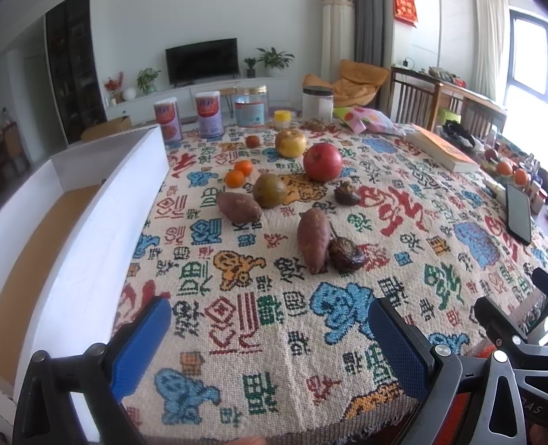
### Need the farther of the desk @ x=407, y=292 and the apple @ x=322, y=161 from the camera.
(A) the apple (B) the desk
A

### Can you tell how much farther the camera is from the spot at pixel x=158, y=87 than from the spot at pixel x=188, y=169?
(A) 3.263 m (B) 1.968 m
B

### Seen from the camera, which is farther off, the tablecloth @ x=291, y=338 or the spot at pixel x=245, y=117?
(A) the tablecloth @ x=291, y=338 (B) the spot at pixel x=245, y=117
B

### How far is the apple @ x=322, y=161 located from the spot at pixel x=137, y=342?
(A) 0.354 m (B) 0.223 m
A

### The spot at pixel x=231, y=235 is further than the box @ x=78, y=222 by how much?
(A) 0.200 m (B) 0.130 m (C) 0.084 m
B

